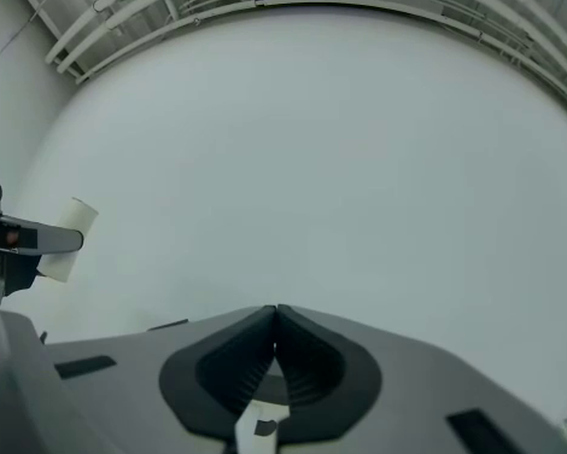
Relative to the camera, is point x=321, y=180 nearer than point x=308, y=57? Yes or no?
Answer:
Yes
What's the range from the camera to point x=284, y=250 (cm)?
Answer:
From the viewpoint of this photo, point x=284, y=250 is 27.5 centimeters away.
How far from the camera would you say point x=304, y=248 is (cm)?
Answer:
The camera sees point x=304, y=248 at a depth of 27.3 centimeters.
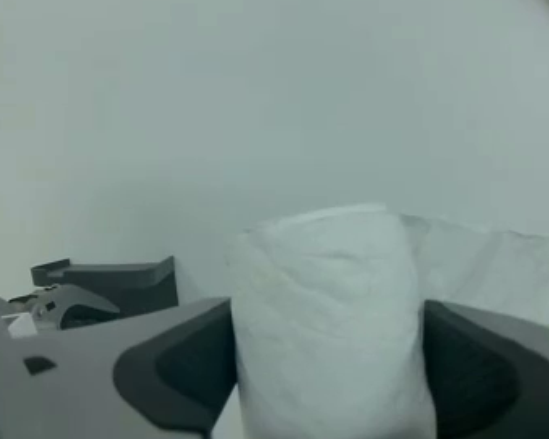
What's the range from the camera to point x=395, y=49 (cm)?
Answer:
From the viewpoint of this photo, point x=395, y=49 is 39.1 centimeters away.
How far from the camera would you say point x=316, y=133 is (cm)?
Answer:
The camera sees point x=316, y=133 at a depth of 38.5 centimeters.
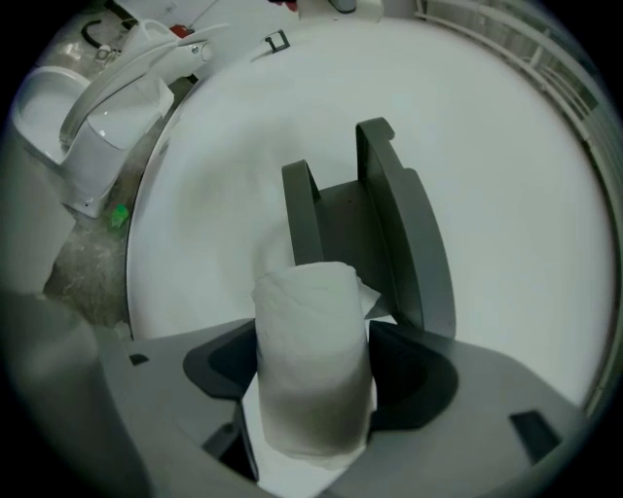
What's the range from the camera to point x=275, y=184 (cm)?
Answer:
From the viewpoint of this photo, point x=275, y=184 is 21.8 centimeters away.
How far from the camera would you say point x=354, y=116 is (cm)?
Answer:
The camera sees point x=354, y=116 at a depth of 20.7 centimeters.
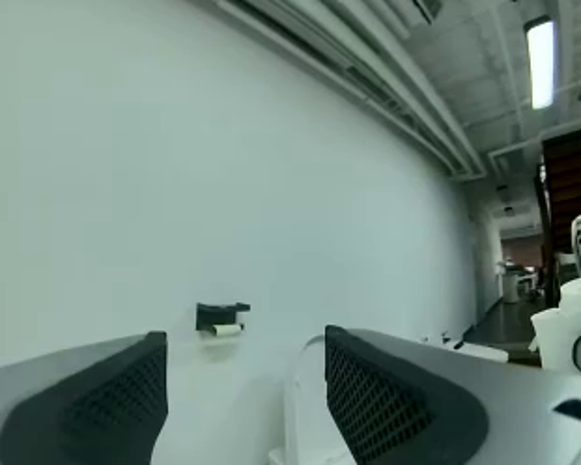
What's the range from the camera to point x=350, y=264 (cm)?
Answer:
From the viewpoint of this photo, point x=350, y=264 is 170.4 centimeters away.
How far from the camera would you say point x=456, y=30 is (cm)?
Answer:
The camera sees point x=456, y=30 at a depth of 170.2 centimeters.
